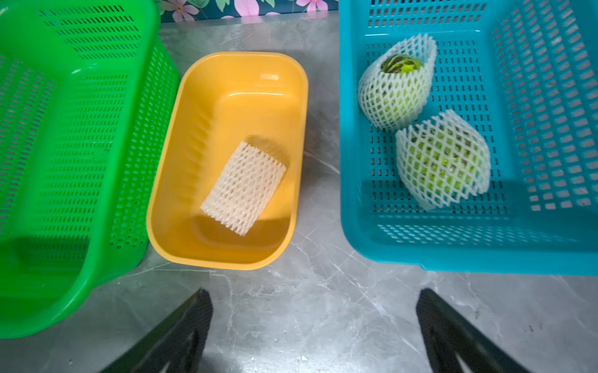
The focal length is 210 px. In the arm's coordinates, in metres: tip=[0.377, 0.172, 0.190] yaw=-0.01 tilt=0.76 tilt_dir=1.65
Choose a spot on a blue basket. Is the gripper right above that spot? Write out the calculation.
Blue basket: at (515, 76)
Spot straight below the gripper: (322, 268)
Offset right in the picture ≈ 0.259 m
Offset up in the picture ≈ 0.225 m
Picture right, in the arm's axes = (cos(yaw), sin(yaw)) = (cos(-0.01), sin(-0.01)) = (1.000, -0.010)
Picture up, in the arm's axes = (-sin(yaw), cos(yaw)) = (0.010, 1.000)
Move = offset right × picture right + offset up × picture up = 0.259 × (1.000, -0.010) + 0.225 × (0.010, 1.000) = (0.261, 0.222) m
New position = tip + move = (0.377, 0.172) + (0.261, 0.222) = (0.638, 0.394) m
Distance to move = √(0.261² + 0.222²) = 0.343 m
Lined up (within 0.02 m)? 0.343 ≥ 0.02, so no
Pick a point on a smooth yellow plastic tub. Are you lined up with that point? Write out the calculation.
Smooth yellow plastic tub: at (241, 97)
Spot straight below the gripper: (322, 268)
Offset right in the picture ≈ -0.120 m
Offset up in the picture ≈ 0.231 m
Picture right, in the arm's axes = (cos(yaw), sin(yaw)) = (cos(-0.01), sin(-0.01)) = (1.000, -0.010)
Picture up, in the arm's axes = (-sin(yaw), cos(yaw)) = (0.010, 1.000)
Move = offset right × picture right + offset up × picture up = -0.120 × (1.000, -0.010) + 0.231 × (0.010, 1.000) = (-0.118, 0.232) m
New position = tip + move = (0.377, 0.172) + (-0.118, 0.232) = (0.259, 0.404) m
Distance to move = √((-0.118)² + 0.232²) = 0.260 m
Lined up (within 0.02 m)? 0.260 ≥ 0.02, so no
